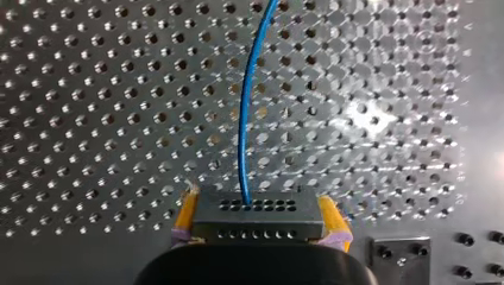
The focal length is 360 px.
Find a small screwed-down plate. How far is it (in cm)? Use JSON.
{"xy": [396, 254], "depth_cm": 30.3}
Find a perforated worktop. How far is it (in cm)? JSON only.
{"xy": [89, 119], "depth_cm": 28.0}
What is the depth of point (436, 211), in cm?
30.2
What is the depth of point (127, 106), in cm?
27.9
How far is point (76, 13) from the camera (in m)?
0.266
